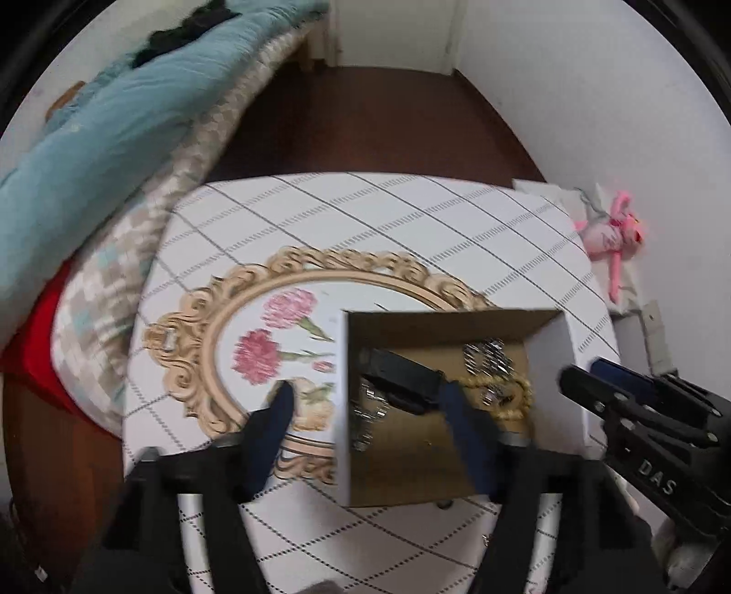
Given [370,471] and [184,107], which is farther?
[184,107]

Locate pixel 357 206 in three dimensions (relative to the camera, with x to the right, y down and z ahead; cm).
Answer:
(-1.1, -11.5, 29.5)

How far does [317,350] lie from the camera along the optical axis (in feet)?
0.757

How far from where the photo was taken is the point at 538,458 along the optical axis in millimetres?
65

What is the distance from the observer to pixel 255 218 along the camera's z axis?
0.282 m

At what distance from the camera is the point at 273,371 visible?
0.725 feet

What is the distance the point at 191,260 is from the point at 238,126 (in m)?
1.251

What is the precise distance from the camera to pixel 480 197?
0.316 meters

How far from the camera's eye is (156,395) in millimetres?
200

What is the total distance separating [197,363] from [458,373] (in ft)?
0.761

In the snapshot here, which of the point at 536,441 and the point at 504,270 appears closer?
the point at 536,441

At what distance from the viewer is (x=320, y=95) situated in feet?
3.950

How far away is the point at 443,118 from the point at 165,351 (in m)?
1.523

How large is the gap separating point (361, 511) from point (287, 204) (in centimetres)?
31.2

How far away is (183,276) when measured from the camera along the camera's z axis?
25.0cm

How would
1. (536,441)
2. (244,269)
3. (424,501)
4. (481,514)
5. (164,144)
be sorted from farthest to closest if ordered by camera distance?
(164,144)
(244,269)
(536,441)
(481,514)
(424,501)

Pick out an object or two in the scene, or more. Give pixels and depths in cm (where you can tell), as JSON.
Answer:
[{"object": "white cardboard box", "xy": [340, 411], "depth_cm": 14.7}, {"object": "tan bead bracelet", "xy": [502, 397]}, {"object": "silver chain", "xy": [489, 357]}, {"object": "black wristband", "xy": [402, 379], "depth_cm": 17.2}]

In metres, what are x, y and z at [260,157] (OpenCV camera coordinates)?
(-0.435, -0.619, 0.960)
